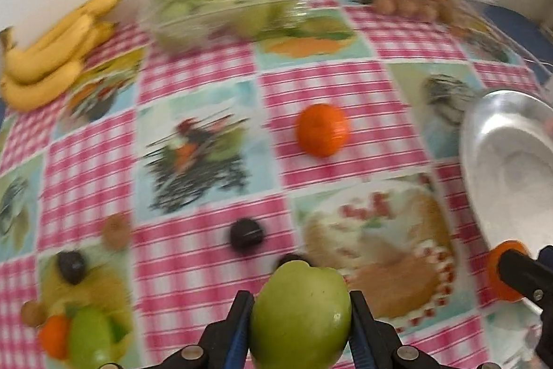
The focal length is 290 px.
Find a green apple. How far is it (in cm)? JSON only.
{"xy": [299, 326], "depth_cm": 9.1}
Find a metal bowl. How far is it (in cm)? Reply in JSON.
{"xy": [540, 191], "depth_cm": 20.8}
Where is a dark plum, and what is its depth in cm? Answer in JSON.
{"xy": [246, 236], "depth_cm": 17.8}
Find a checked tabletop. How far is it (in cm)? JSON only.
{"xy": [197, 88], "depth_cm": 23.9}
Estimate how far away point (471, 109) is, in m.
0.206
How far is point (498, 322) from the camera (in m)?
0.174
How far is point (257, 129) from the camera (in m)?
0.226
